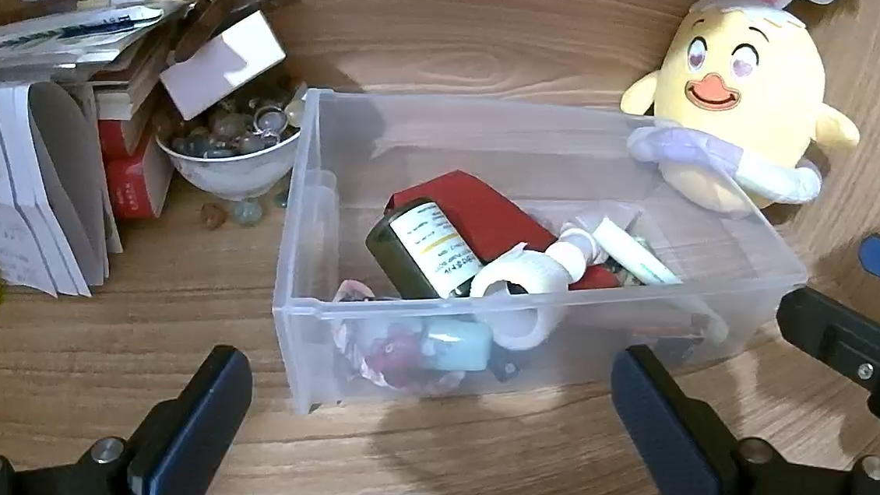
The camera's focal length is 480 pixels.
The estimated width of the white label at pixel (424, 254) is 2.4 centimetres.
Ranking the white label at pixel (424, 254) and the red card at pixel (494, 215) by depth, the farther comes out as the red card.
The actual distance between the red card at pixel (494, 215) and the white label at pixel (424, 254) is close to 6.9 centimetres.
